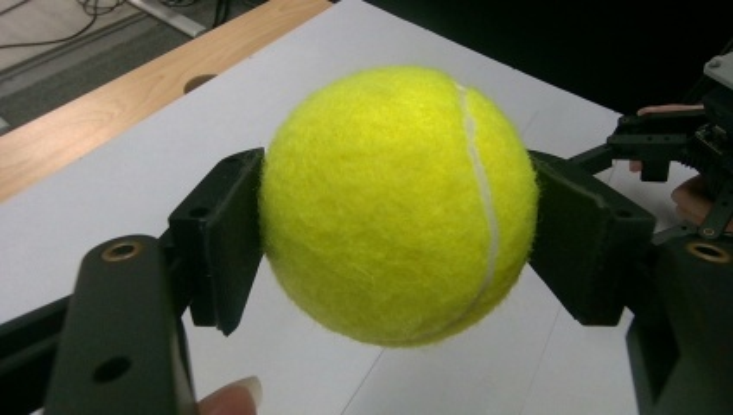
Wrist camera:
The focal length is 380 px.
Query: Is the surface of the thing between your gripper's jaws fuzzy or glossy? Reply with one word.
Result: Fuzzy
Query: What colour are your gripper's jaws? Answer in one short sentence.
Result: My gripper's jaws are black.
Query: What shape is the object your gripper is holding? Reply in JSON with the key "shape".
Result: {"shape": "sphere"}
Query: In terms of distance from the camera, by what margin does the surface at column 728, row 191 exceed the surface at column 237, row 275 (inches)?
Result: 6.1 inches
